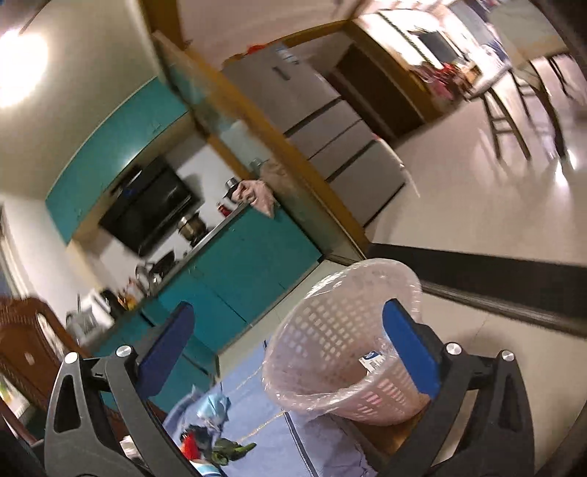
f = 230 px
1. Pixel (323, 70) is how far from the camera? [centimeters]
about 336.7 centimeters
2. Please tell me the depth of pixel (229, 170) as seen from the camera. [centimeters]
about 216.4 centimeters
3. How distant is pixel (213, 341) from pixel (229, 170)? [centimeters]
about 162.1 centimeters
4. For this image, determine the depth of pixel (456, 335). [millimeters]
about 529 millimeters
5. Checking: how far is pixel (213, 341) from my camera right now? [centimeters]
about 168.8 centimeters
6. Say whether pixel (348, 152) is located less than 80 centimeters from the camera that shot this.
nope
